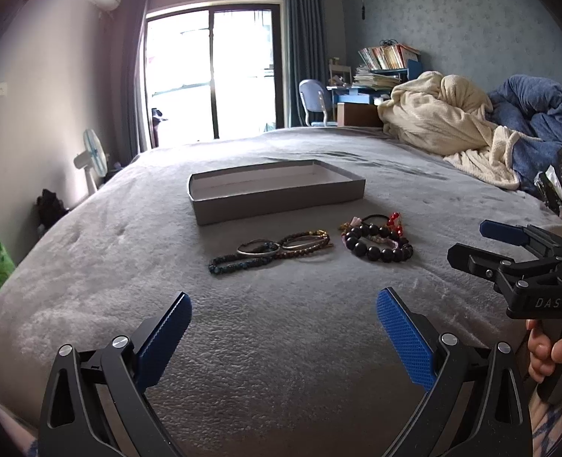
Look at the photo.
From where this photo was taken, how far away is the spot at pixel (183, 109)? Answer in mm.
Its depth is about 2537 mm.
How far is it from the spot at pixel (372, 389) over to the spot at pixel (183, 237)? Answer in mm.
Somewhere around 267 mm.
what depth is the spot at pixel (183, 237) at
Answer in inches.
Roughly 11.1 in from the viewpoint.
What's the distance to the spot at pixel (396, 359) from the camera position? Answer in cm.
11.8 cm.
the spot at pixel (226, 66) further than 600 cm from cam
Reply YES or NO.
NO
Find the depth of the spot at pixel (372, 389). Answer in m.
That's 0.105 m.
